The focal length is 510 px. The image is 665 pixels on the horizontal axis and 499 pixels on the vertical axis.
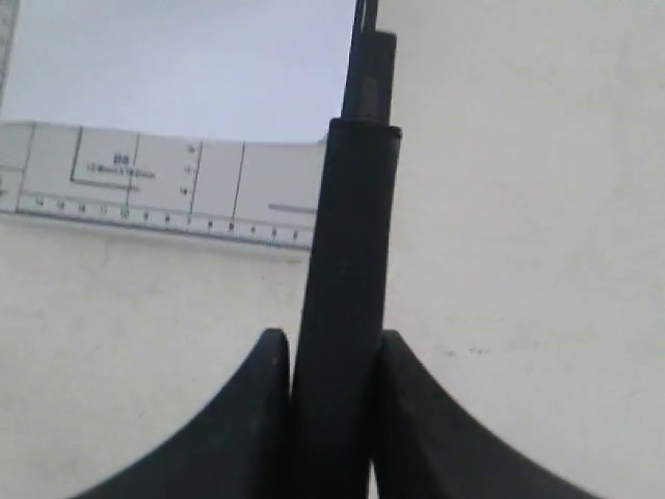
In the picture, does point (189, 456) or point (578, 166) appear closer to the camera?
point (189, 456)

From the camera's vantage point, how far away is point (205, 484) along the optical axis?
0.198ft

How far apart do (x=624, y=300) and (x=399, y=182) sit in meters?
0.132

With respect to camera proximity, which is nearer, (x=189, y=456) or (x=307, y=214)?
(x=189, y=456)

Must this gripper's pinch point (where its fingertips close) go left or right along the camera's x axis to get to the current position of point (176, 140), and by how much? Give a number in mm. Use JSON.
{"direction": "left", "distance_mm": 72}

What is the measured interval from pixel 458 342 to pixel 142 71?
20.6cm

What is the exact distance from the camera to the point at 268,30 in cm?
24.5

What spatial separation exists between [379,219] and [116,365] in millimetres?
217

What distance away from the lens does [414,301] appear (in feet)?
0.883

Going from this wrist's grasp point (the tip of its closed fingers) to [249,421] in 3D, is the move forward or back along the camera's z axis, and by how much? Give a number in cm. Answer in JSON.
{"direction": "back", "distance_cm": 4.3}

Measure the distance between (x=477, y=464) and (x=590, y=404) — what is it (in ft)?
0.762

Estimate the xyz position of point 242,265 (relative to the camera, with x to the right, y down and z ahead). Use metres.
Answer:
(-0.047, 0.021, 0.273)

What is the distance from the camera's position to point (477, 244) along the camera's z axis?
272mm

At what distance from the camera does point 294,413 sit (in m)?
0.081

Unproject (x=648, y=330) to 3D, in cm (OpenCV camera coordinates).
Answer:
(16.4, 5.3, 26.7)

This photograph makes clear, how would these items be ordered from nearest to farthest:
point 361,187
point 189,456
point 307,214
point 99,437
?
point 189,456 < point 361,187 < point 307,214 < point 99,437

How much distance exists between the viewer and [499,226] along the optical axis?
273mm

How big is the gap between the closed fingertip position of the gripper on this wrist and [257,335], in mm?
155

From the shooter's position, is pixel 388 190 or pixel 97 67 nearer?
pixel 388 190

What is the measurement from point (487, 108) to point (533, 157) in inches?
1.42

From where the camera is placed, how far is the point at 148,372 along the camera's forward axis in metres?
0.266

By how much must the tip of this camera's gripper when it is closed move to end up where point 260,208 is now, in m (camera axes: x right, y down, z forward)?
(-0.032, -0.041, 0.118)

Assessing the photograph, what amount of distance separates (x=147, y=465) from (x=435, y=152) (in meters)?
0.238

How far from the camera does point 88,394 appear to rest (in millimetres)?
265

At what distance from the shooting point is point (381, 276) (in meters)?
0.101

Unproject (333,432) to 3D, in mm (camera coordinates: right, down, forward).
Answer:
(0, 36, 91)

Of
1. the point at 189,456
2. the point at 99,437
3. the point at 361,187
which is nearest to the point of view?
the point at 189,456
